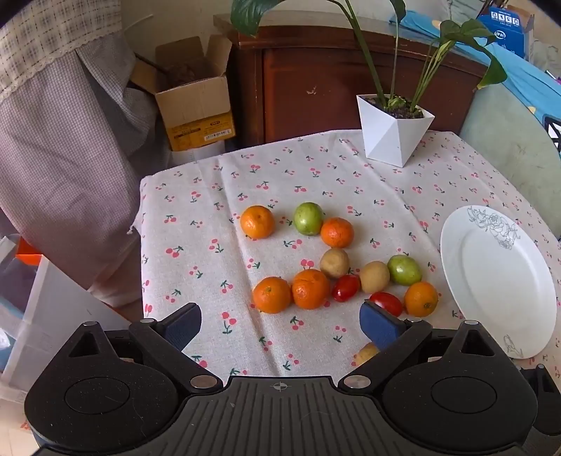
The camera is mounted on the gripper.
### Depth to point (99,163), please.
Approximately 31.1 cm.

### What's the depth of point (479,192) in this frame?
Looks like 31.8 cm.

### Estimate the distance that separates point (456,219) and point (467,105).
My estimate is 33.7 cm.

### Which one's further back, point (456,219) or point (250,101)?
Point (250,101) is further away.

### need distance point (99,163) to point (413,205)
Close to 44.1 cm.

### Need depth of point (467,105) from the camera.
Looks like 38.7 cm.

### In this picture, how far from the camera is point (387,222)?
Estimated at 27.5 cm.

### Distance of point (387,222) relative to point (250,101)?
That's roughly 26.0 cm.

